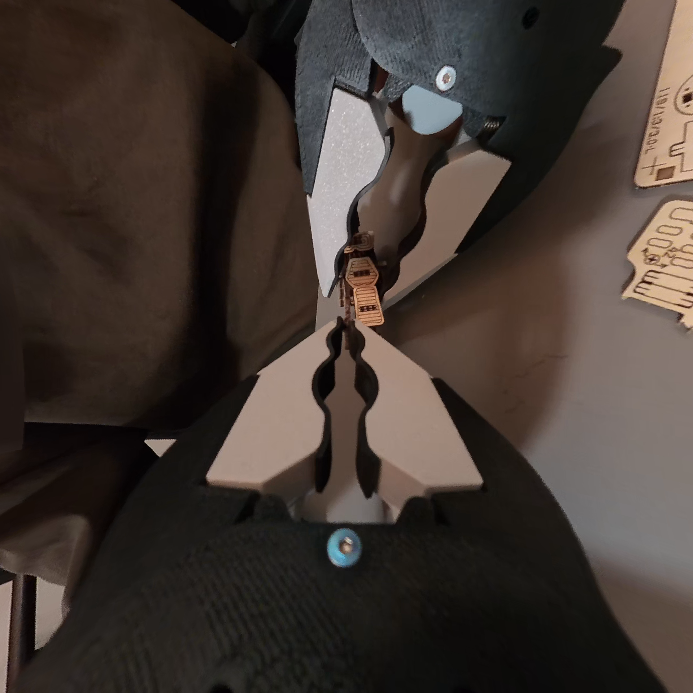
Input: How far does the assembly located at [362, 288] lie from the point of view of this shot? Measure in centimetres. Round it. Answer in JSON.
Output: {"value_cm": 16}
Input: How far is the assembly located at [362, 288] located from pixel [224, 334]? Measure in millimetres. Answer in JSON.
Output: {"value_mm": 201}
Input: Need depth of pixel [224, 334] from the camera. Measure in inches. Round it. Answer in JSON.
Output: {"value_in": 12}
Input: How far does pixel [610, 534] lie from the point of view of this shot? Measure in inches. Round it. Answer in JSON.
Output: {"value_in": 4}
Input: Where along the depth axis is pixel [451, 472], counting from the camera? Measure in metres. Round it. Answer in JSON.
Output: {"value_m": 0.07}
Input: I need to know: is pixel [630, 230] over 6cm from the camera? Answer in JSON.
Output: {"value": true}
